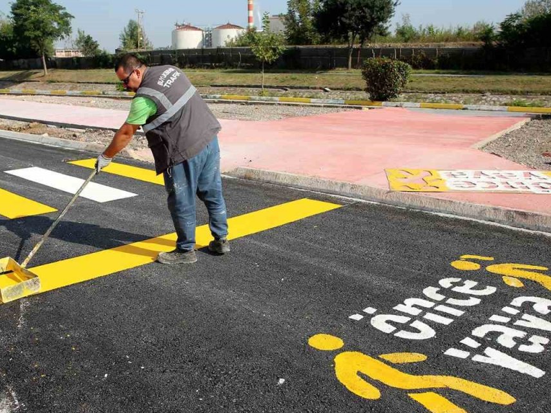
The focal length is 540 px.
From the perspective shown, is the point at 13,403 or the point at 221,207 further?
the point at 221,207

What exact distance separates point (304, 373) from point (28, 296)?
7.26 feet

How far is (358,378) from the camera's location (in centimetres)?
291

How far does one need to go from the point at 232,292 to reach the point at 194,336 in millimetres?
709

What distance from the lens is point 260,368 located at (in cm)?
301

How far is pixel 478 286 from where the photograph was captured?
410 cm

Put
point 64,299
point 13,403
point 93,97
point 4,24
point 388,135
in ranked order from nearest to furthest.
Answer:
1. point 13,403
2. point 64,299
3. point 388,135
4. point 93,97
5. point 4,24

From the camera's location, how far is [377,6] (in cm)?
3556

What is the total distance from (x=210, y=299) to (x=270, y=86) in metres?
28.3

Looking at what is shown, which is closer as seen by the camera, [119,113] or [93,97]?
[119,113]

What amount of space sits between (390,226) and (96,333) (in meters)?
3.24

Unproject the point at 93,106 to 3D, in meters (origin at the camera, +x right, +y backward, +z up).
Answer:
(-6.77, -19.82, 3.75)

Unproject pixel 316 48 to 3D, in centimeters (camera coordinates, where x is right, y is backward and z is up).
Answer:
(289, -3934, 1136)

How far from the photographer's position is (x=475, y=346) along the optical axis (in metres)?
3.26

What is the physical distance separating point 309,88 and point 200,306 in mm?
26782

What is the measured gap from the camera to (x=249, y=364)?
9.98 feet

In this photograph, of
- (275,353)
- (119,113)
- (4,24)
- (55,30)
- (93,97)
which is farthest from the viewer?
(4,24)

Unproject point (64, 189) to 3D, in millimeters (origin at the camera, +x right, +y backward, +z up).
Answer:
(-2860, -7170, 232)

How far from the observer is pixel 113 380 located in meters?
2.88

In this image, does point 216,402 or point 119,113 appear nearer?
point 216,402

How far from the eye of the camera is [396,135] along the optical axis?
11.6 meters

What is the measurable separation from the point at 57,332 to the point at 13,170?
232 inches

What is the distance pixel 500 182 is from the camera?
6.97 metres
